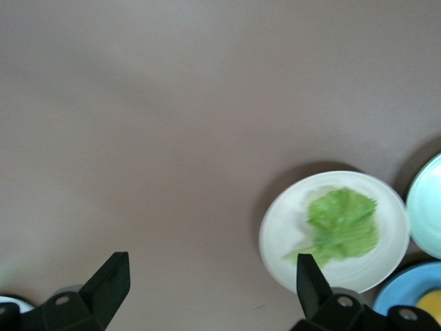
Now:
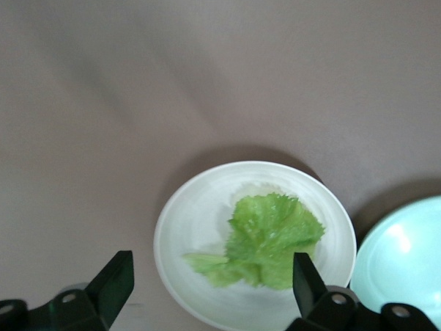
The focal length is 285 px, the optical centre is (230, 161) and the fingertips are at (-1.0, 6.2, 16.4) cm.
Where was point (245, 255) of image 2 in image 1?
[327, 240]
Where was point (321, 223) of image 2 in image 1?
[372, 198]
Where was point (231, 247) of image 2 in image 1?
[316, 239]
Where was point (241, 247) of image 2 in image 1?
[322, 236]
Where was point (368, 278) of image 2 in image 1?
[422, 223]
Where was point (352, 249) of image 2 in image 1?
[400, 208]
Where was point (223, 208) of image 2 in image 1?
[299, 214]
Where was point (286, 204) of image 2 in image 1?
[341, 195]
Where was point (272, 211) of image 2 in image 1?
[334, 203]
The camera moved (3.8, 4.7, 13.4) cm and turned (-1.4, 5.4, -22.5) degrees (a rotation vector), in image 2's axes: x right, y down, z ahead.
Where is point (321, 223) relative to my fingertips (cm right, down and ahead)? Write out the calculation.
Match in image 1: (372, 198)
Lens distortion: small
Without the rotation = (372, 198) rotated by (1.4, -5.4, 22.5) degrees = (318, 234)
Parallax in y = 234 − 223 = 11 px
Pixels from centre = 234 − 161 = 73 px
Depth = (focal length × move down − pixels from centre × move ahead) ÷ parallax = (285 × 4.7 − 73 × 13.4) ÷ 11 = (1339.5 − 978.2) ÷ 11 = 361.3 ÷ 11 = 32.8 cm
Right of the camera = (x − centre x) × depth ÷ focal length = (321 − 230) × 32.8 ÷ 285 = 10.5 cm
Down from the camera = (y − centre y) × depth ÷ focal length = (223 − 161) × 32.8 ÷ 285 = 7.1 cm
From the fingertips = (right, down, depth) − fingertips = (10.5, 7.1, 32.8) − (-1.0, 6.2, 16.4) = (11.5, 0.9, 16.4) cm
Would closing now pinch that exact spot? no
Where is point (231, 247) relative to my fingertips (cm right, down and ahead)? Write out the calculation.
Match in image 1: (316, 239)
Lens distortion: small
Without the rotation = (316, 239) rotated by (1.4, -5.4, 22.5) degrees = (254, 251)
Parallax in x = 254 − 231 = 23 px
Pixels from centre = 254 − 230 = 24 px
Depth = (focal length × move right − pixels from centre × move ahead) ÷ parallax = (285 × 3.8 − 24 × 13.4) ÷ 23 = (1083 − 321.6) ÷ 23 = 761.4 ÷ 23 = 33.1 cm
Right of the camera = (x − centre x) × depth ÷ focal length = (231 − 230) × 33.1 ÷ 285 = 0.1 cm
Down from the camera = (y − centre y) × depth ÷ focal length = (247 − 161) × 33.1 ÷ 285 = 10.0 cm
From the fingertips = (right, down, depth) − fingertips = (0.1, 10.0, 33.1) − (-1.0, 6.2, 16.4) = (1.1, 3.8, 16.7) cm
Would closing now pinch that exact spot? no
